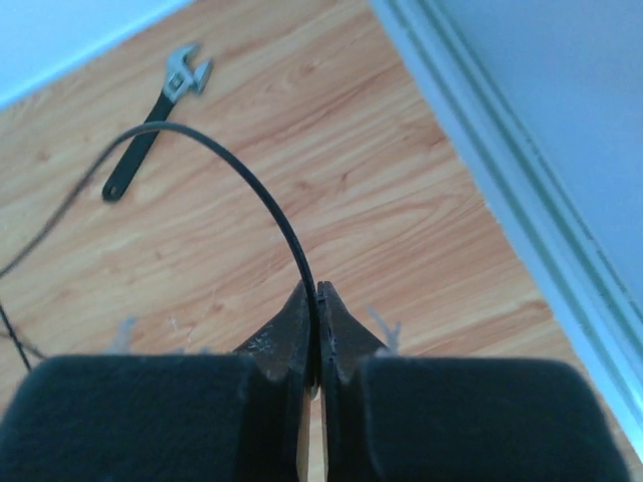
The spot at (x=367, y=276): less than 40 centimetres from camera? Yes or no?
Yes.
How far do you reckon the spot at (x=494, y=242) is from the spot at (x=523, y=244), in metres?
0.027 metres.
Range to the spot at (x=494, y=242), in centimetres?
33.2 centimetres.
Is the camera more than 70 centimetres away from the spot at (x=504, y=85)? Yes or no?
No.
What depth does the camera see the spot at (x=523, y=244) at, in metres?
0.334 metres.
